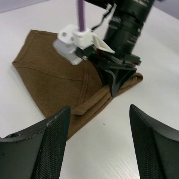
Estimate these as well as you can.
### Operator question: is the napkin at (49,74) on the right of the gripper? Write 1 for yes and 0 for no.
0

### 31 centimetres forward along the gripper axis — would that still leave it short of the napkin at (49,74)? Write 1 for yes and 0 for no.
0

